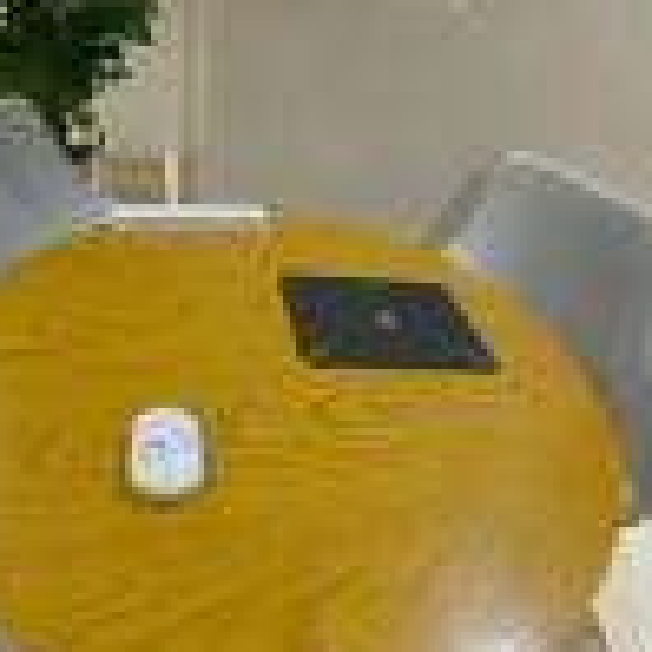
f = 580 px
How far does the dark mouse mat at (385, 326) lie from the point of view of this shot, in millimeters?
That's 713 millimeters.
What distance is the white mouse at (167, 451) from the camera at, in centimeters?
It's 44.8 centimeters away.
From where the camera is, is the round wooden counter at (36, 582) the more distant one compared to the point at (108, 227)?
no
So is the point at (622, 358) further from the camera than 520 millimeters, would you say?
yes
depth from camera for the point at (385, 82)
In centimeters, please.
It's about 127.8 centimeters away.
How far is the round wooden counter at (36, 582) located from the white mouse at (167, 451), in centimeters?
I'd say 15.2 centimeters.
